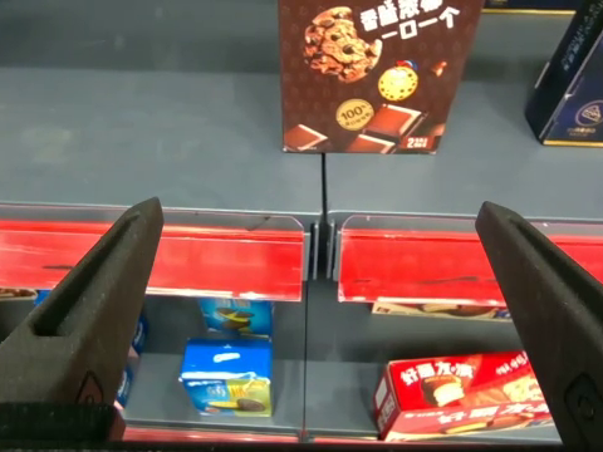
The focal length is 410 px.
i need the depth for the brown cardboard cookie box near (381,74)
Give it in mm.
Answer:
213 mm
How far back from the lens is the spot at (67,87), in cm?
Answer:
29.2 cm
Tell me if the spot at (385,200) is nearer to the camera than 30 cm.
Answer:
yes
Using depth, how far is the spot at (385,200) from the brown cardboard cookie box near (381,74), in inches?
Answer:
2.6 in
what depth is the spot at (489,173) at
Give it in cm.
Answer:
24.0 cm
